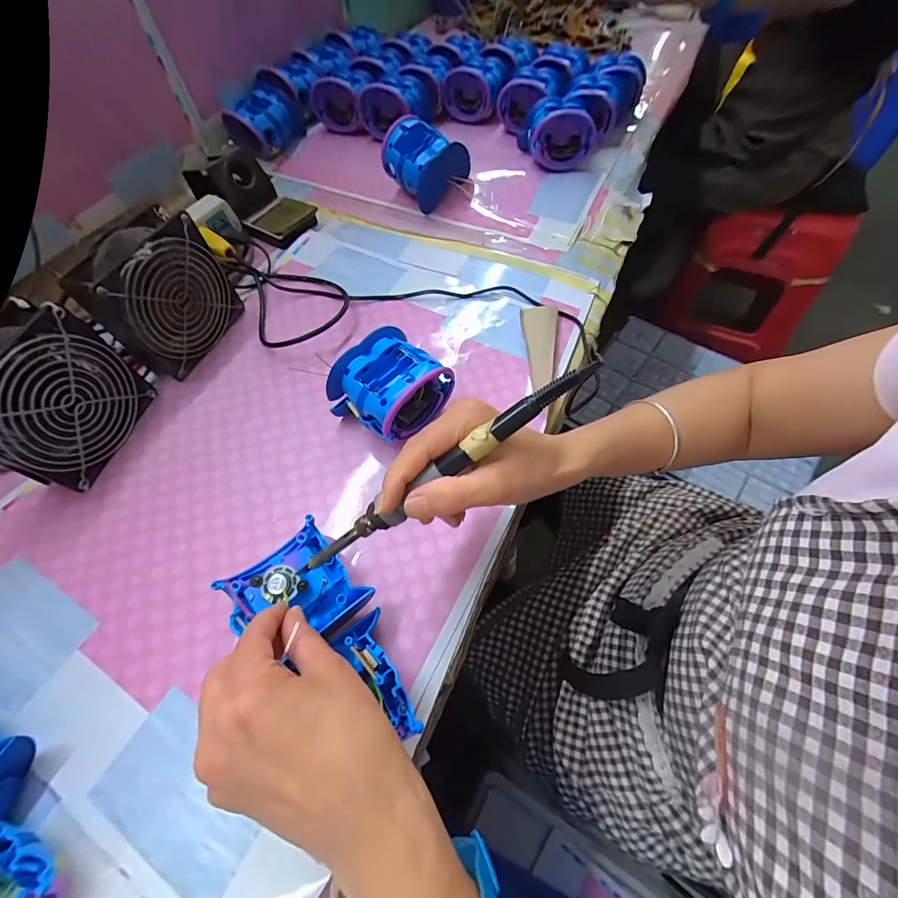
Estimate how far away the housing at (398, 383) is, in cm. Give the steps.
Endpoints: (342, 353), (430, 422)
True span ~ 10.1 cm
Span in the image = sqrt((430 - 342)**2 + (422 - 353)**2) = 112 px
Focal length ~ 400 px
Distance = focal length * true span / span in the image = 400 * 10.1 / 112 = 36.1 cm
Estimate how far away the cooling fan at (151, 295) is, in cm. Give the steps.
Endpoints: (108, 234), (219, 340)
True span ~ 15.4 cm
Span in the image = sqrt((219 - 108)**2 + (340 - 234)**2) = 153 px
Distance = focal length * true span / span in the image = 400 * 15.4 / 153 = 40.3 cm
